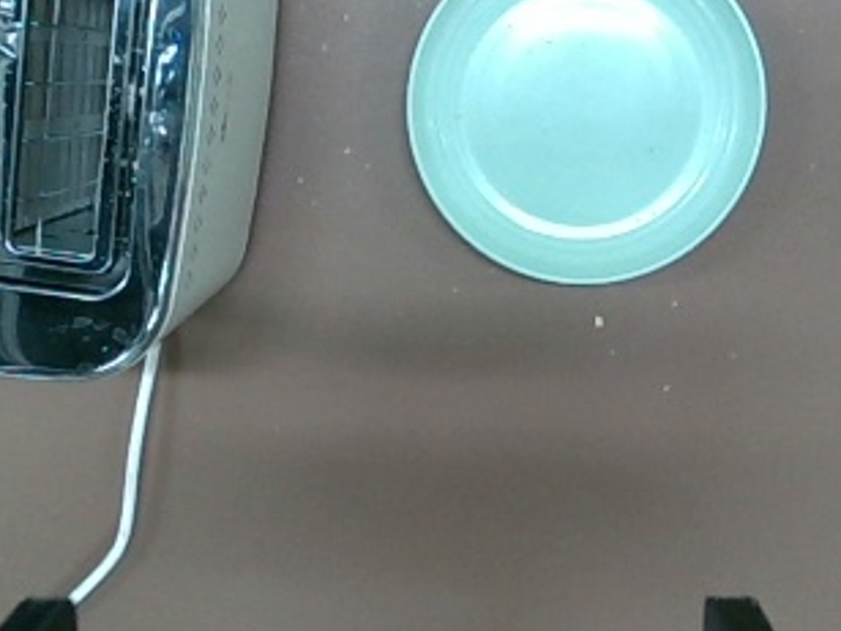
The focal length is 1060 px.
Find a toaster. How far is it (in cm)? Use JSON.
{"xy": [105, 219], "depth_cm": 43.8}
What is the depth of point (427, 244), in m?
0.622
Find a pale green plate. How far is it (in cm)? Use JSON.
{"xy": [591, 91], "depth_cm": 60.3}
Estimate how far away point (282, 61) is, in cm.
60.7
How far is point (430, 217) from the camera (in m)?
0.620
